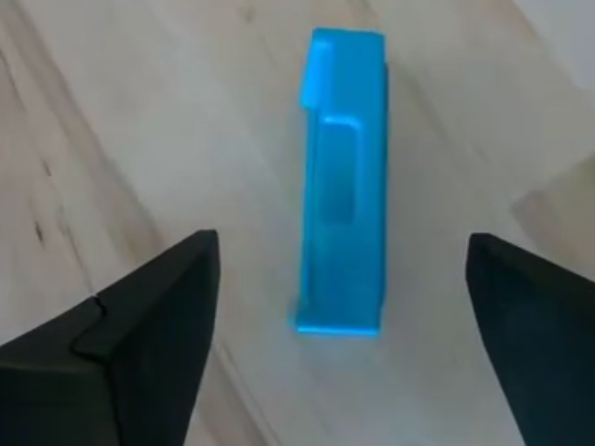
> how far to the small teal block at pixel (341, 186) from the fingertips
about 1.8 cm
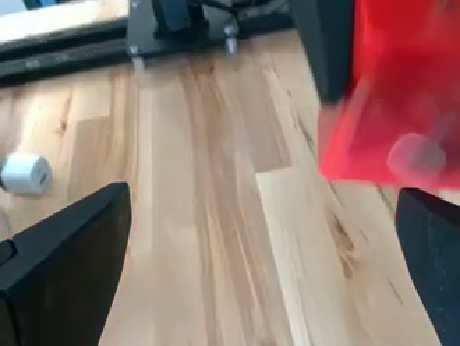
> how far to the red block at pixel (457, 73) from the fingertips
about 5.1 cm
